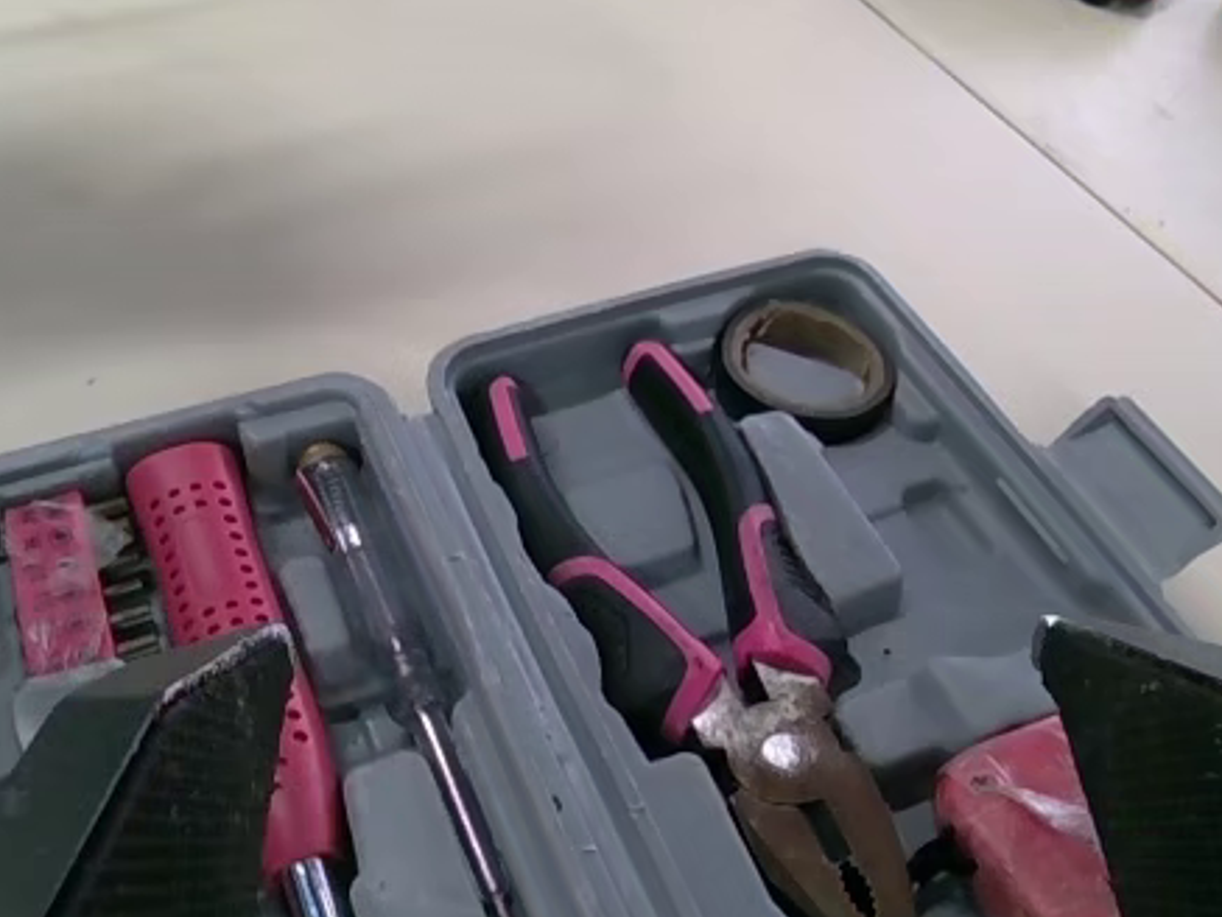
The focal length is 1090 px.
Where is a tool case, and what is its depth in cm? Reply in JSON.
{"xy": [946, 532], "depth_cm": 24.1}
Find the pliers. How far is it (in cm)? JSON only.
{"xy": [815, 820], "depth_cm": 19.5}
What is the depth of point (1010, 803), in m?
0.19
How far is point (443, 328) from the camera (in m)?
0.29
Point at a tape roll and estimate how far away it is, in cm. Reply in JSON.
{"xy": [798, 359], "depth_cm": 27.4}
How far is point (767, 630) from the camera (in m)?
0.21
